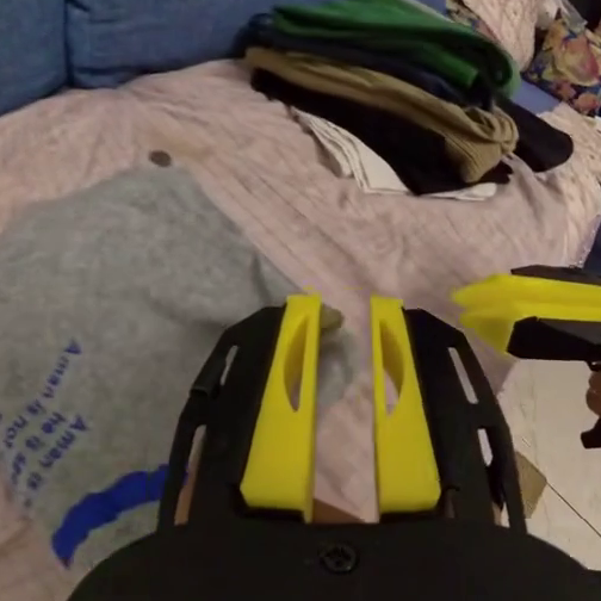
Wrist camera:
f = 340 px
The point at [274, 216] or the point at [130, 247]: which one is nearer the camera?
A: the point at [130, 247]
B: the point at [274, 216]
A
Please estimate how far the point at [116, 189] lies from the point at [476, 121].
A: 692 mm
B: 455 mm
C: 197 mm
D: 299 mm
A
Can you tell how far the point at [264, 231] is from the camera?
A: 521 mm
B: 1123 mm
A
